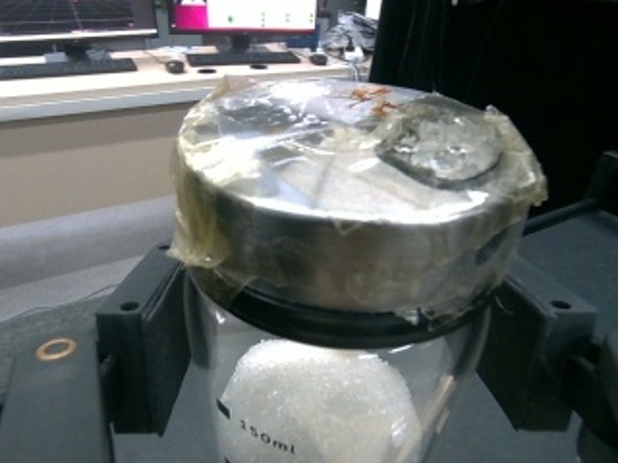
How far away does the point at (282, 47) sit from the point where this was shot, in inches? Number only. 74.3
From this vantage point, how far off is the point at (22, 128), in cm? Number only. 122.1
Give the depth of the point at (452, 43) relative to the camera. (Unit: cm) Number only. 123.7
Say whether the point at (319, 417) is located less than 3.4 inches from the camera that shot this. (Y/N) Y
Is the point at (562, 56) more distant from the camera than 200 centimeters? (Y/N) N
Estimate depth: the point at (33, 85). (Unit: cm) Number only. 130.5
